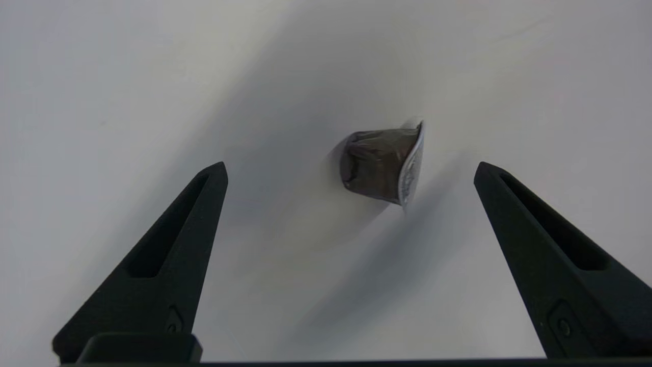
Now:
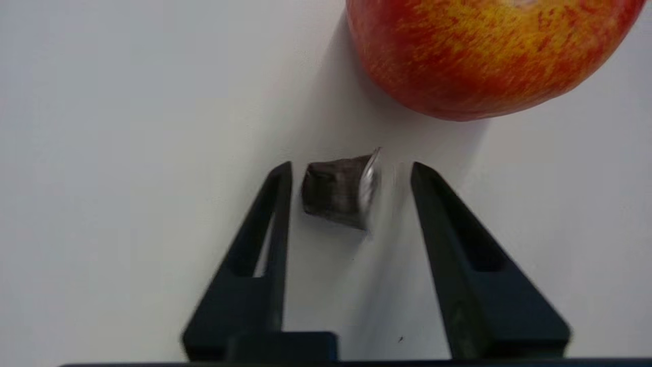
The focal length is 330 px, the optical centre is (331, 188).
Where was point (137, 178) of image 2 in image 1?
out of view
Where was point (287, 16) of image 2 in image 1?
out of view
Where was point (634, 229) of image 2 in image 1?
out of view
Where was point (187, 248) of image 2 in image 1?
out of view
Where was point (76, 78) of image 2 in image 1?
out of view
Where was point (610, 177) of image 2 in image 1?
out of view
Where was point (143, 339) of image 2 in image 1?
out of view
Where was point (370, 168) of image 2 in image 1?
moved
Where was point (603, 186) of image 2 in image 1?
out of view
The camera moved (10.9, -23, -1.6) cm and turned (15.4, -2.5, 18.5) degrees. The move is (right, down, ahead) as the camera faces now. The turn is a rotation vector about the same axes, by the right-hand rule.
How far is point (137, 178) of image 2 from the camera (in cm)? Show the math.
In image 1: out of view, so can't triangulate
Estimated depth ≈ 13.0 cm
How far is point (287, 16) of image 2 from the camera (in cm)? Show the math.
In image 1: out of view, so can't triangulate
Estimated depth ≈ 12.9 cm
